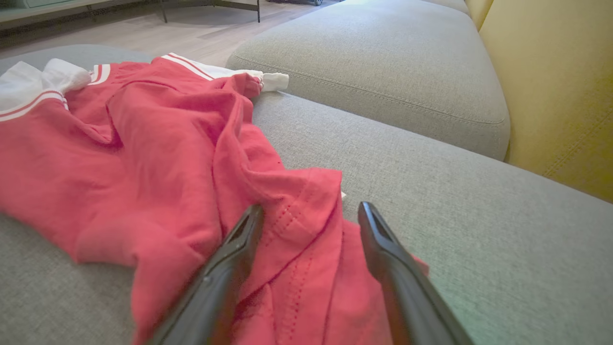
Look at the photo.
[request] Compute the depth of point (380, 264) in camera coordinates. Give it in centimeters. Round it. Digits only.
[reply] 8
[request] Between point (436, 231) and point (473, 34), what's closest to the camera?
[reply] point (436, 231)
[request] What's the length of the vector from point (436, 231) to point (422, 192)? Give it in centimeters. Round it. Digits only.
[reply] 3
[request] Compute the depth of point (450, 58) in camera coordinates. Give it in centimeters. Round it. Digits only.
[reply] 47
